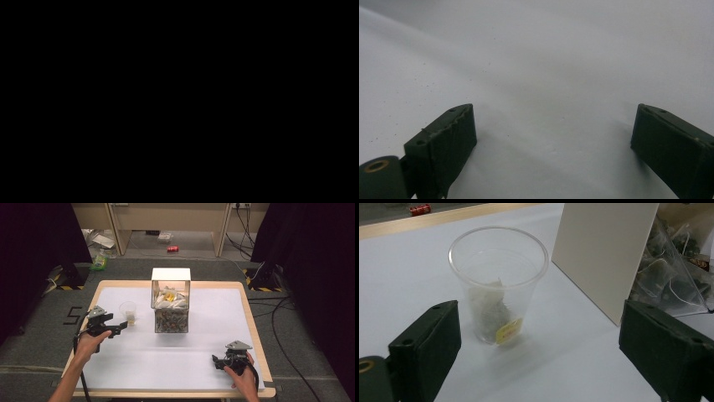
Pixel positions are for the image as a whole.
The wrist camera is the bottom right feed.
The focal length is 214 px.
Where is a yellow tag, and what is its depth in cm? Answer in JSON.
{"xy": [508, 330], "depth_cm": 19.1}
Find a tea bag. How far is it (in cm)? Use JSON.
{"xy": [489, 313], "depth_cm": 16.0}
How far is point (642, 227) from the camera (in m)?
0.173
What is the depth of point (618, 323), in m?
0.235
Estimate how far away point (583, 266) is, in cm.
24.8
